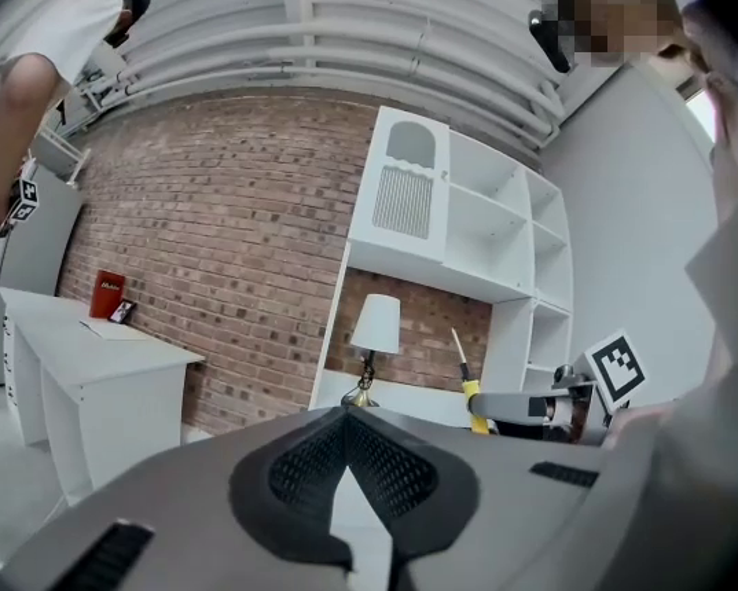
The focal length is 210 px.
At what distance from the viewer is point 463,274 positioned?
674 mm

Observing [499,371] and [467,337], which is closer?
[499,371]

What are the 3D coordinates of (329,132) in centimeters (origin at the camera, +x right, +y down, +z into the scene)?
(-20.4, -94.3, 101.7)

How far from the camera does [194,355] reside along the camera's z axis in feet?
2.30

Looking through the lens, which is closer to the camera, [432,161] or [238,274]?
[432,161]

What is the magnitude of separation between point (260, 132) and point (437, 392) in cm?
165.5

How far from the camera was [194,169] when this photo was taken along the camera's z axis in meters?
0.86

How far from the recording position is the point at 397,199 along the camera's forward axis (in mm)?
645

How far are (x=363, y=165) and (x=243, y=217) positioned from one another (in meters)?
0.67

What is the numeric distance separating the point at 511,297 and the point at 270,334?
1016 millimetres

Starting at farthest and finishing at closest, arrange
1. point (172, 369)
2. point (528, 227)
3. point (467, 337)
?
point (467, 337) > point (528, 227) > point (172, 369)

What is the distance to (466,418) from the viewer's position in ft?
2.61

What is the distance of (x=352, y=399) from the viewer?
623 mm

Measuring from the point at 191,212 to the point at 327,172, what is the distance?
2.455ft

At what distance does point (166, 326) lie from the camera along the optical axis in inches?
28.48

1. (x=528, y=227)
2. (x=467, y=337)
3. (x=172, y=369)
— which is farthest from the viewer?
(x=467, y=337)

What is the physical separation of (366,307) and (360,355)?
299mm

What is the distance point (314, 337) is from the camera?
0.85m

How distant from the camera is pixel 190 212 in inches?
32.38

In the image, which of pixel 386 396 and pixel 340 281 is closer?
pixel 340 281

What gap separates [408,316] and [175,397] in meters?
1.05

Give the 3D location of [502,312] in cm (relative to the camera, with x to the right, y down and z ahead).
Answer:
(58.8, 6.9, 84.7)

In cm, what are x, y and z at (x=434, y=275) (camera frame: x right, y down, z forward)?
(24.1, -7.3, 75.1)
